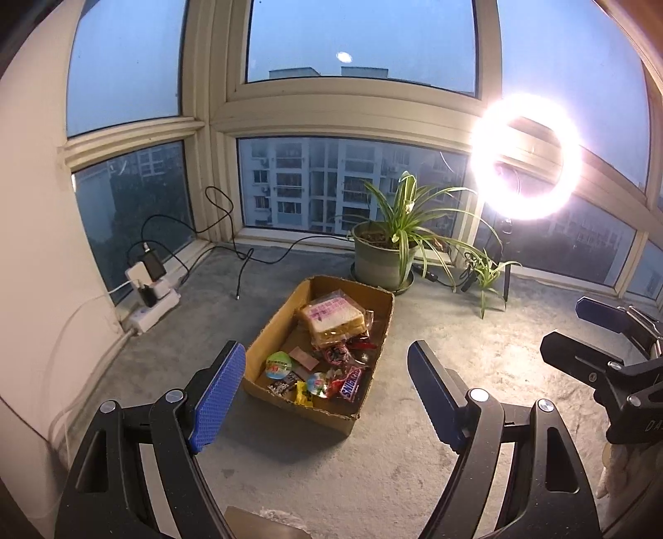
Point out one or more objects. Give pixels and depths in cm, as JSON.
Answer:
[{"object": "green egg-shaped snack", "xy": [278, 364], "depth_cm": 35.7}, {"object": "small plant", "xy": [487, 278], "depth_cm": 48.7}, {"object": "yellow candy", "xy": [304, 393], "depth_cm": 32.9}, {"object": "potted spider plant", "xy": [385, 257], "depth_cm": 49.8}, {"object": "bagged sandwich", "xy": [333, 317], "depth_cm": 38.8}, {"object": "shallow cardboard box", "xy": [268, 331], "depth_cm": 38.0}]

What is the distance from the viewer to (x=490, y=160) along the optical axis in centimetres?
38.2

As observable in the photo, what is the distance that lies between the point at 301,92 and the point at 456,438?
0.657 metres

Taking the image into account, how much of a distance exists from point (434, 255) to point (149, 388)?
29.53 inches

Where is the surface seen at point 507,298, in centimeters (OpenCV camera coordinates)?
(47.5, 6.0, 54.9)

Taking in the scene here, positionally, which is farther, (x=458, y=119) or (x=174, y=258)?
(x=174, y=258)

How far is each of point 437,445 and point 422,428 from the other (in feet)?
0.118

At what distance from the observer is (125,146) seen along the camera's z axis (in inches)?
13.55

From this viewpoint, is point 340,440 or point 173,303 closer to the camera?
point 340,440

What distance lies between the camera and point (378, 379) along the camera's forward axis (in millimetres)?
373

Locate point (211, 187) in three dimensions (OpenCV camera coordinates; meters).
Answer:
(-0.333, -0.254, 0.649)

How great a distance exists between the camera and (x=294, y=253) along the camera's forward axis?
0.698 meters

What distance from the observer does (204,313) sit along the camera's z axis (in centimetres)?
47.9

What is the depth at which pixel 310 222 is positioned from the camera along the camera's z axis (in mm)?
742

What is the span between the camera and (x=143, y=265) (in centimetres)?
44.1

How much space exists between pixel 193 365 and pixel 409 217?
49.5 cm

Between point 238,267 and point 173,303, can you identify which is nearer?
point 173,303

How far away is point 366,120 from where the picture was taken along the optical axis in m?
0.502
